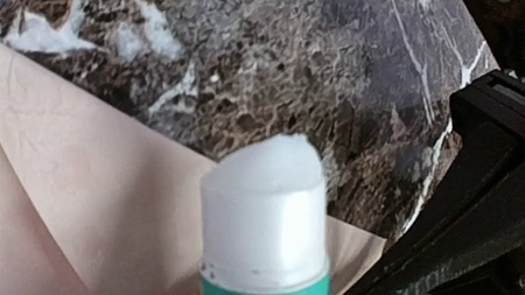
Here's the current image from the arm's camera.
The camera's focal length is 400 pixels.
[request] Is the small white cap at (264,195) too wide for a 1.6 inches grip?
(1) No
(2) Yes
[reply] 1
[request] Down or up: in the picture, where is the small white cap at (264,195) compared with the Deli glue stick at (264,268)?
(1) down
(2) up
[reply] 2
